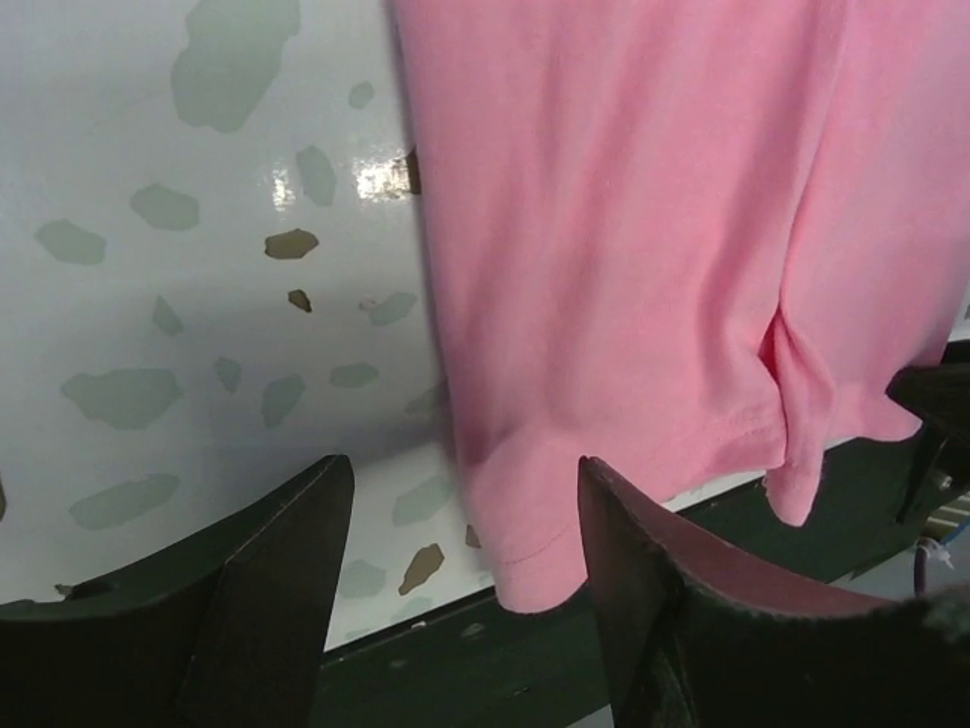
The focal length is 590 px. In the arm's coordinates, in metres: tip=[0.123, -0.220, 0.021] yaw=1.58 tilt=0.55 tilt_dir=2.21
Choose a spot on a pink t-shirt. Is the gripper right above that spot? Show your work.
Pink t-shirt: at (637, 228)
Where the gripper would land: (437, 430)
Offset right in the picture ≈ 0.056 m
Offset up in the picture ≈ 0.050 m
Picture right, in the arm's axes = (cos(yaw), sin(yaw)) = (cos(1.58), sin(1.58)) = (-0.009, 1.000)
Picture up, in the arm's axes = (-sin(yaw), cos(yaw)) = (-1.000, -0.009)
Move = offset right · picture right + offset up · picture up = 0.056 · (-0.009, 1.000) + 0.050 · (-1.000, -0.009) = (-0.051, 0.056) m
New position = tip + move = (0.123, -0.220) + (-0.051, 0.056) = (0.072, -0.164) m
Length of the move = √((-0.051)² + 0.056²) = 0.076 m
Lined up (within 0.02 m)? 0.076 ≥ 0.02, so no
